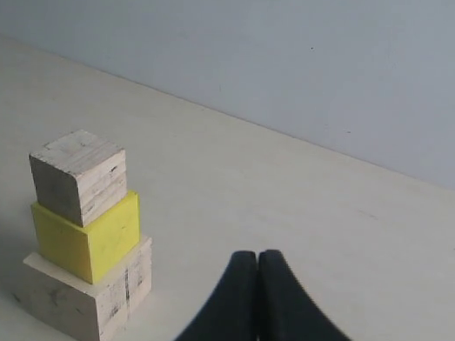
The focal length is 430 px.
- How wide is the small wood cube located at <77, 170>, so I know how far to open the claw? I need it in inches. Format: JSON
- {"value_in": 3.0}
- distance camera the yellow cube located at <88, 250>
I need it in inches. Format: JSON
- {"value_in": 13.5}
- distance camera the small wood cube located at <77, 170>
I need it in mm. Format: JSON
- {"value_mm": 314}
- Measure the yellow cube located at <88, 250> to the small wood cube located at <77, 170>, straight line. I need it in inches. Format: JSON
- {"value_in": 2.7}
